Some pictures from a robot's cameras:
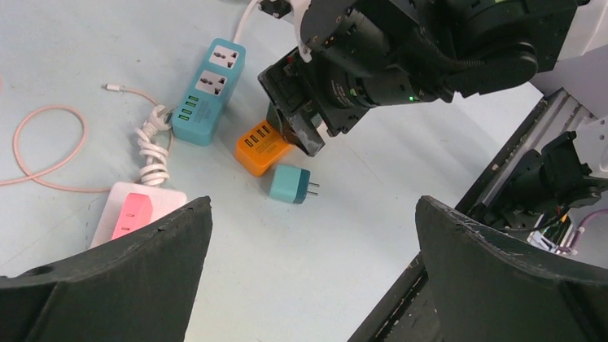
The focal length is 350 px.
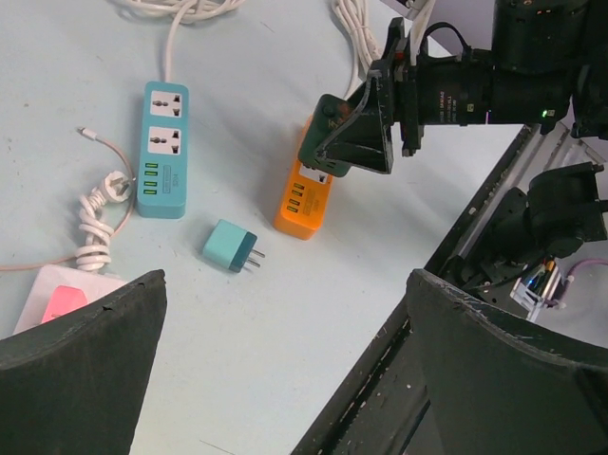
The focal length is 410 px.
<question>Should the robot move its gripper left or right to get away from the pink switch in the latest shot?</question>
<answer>right</answer>
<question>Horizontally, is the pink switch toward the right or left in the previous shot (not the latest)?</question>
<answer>left</answer>
